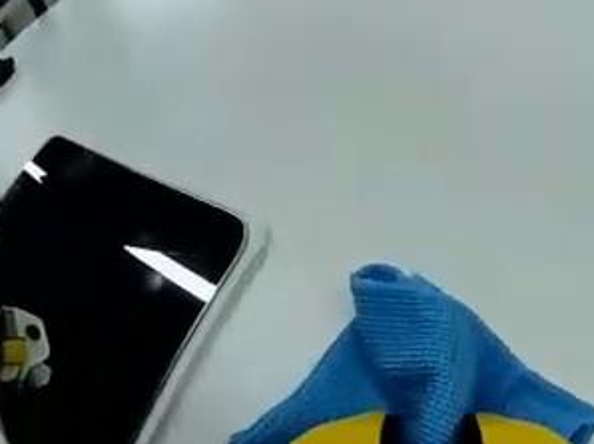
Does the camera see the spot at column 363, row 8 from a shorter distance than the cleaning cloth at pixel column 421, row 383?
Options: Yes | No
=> No
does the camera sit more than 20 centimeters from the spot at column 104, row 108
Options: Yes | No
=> Yes
